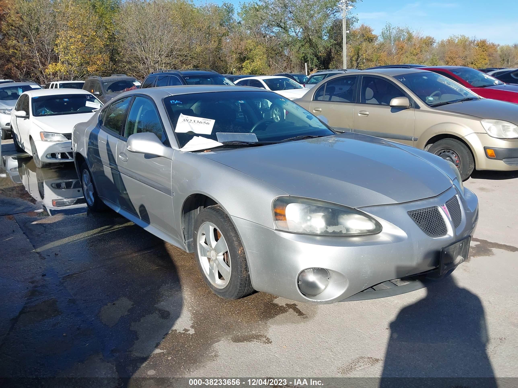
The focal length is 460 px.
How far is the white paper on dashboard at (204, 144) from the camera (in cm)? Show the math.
Opposite edges: (179, 149), (221, 143)
Real size ~ 35.2 cm
Size in pixels = sqrt((221 - 179)**2 + (149 - 143)**2) = 42 px
Depth = focal length * real size / size in pixels = 460 * 35.2 / 42 = 385.5 cm
